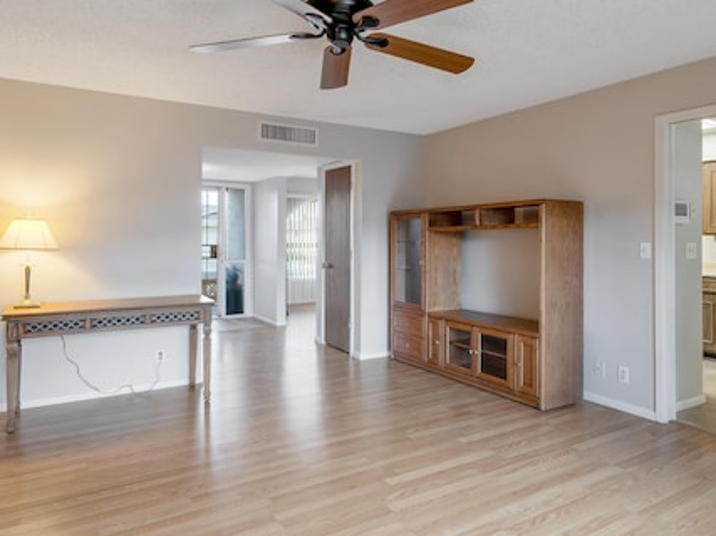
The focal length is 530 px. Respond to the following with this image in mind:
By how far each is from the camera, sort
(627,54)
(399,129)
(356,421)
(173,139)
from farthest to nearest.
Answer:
(399,129) → (173,139) → (356,421) → (627,54)

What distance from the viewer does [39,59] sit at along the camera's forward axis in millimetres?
3624

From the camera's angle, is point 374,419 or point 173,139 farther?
point 173,139

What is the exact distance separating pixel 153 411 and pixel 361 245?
8.34 feet

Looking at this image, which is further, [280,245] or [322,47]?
[280,245]

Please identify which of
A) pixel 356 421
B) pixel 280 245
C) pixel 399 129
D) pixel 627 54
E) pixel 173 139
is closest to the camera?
pixel 627 54

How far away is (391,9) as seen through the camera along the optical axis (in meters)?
2.15

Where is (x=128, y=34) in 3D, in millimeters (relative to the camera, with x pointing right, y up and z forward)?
(-1301, 1339, 3124)

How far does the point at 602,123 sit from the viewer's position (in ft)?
12.8

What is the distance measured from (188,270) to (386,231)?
209cm

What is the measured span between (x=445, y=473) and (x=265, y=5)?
2608mm

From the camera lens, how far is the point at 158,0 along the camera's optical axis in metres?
2.67

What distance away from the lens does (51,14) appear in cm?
288

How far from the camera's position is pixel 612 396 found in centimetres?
393

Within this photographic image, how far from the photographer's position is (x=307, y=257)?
10138 millimetres

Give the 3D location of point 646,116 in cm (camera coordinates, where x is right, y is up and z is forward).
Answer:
(206, 108, 360)

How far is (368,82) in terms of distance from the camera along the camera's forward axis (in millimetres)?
3951

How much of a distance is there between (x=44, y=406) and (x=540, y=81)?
4.47 m

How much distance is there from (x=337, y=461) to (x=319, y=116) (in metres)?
3.25

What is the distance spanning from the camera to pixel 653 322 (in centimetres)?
362

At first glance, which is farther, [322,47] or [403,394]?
[403,394]

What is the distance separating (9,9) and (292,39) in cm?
154

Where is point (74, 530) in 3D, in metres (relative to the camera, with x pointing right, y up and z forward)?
(-1.23, -1.15, 2.49)
